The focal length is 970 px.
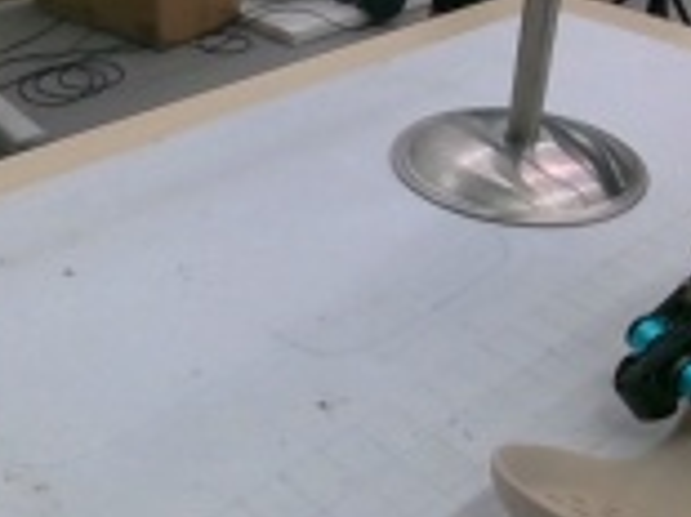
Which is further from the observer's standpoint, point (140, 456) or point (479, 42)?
point (479, 42)

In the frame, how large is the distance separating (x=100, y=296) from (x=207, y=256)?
0.060m

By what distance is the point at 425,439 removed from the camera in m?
0.382

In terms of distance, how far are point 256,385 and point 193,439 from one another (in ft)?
0.132

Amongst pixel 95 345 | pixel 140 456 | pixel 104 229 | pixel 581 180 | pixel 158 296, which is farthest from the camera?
pixel 581 180

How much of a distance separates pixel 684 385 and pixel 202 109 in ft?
1.243

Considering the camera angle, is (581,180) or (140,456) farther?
(581,180)

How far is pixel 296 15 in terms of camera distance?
2524mm

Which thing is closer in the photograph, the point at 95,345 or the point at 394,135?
the point at 95,345

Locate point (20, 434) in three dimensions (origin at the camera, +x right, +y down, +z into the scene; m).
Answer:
(-0.128, 0.069, 0.374)

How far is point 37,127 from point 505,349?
1.751 meters

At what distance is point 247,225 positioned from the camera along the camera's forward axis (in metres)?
0.514

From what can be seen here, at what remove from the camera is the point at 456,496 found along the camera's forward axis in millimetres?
357

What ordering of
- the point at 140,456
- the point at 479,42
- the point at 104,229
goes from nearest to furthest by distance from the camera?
the point at 140,456 < the point at 104,229 < the point at 479,42

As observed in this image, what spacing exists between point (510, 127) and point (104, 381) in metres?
0.295

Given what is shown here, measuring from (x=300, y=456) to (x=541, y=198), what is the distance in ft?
0.783

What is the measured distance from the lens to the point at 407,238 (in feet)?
1.668

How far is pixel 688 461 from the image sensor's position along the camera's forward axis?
376 millimetres

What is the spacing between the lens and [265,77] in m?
0.684

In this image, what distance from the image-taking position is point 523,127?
1.882 ft

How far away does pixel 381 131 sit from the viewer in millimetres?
615

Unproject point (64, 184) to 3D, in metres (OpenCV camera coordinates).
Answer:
(-0.160, -0.042, 0.545)

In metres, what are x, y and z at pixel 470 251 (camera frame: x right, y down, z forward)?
(0.063, -0.003, 0.499)
